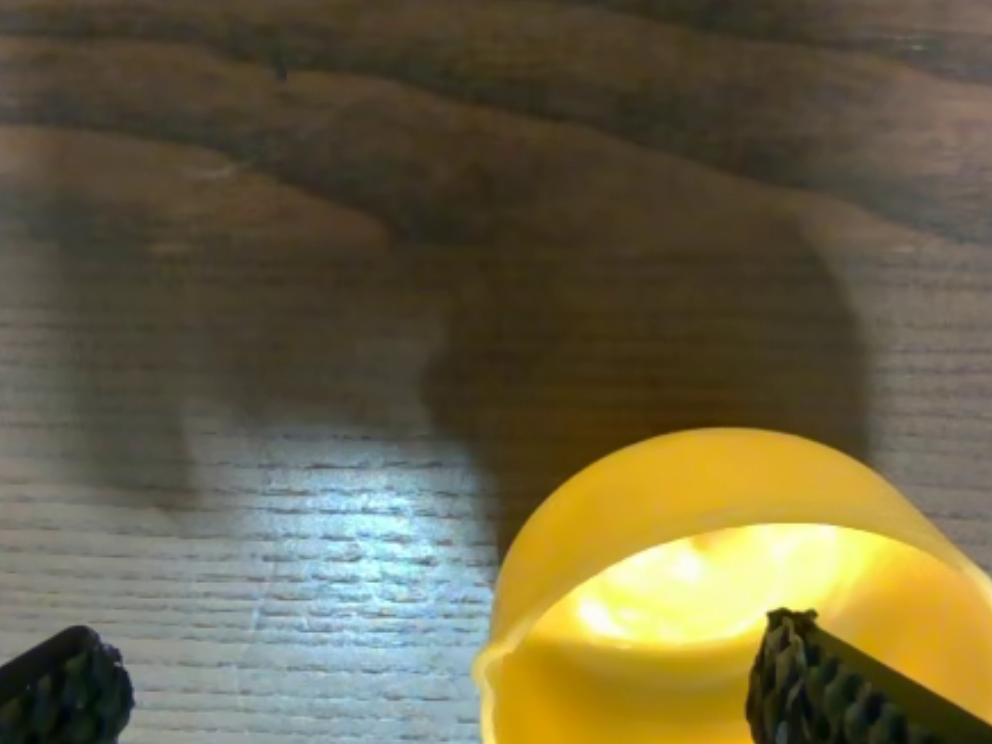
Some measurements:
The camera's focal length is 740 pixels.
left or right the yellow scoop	right
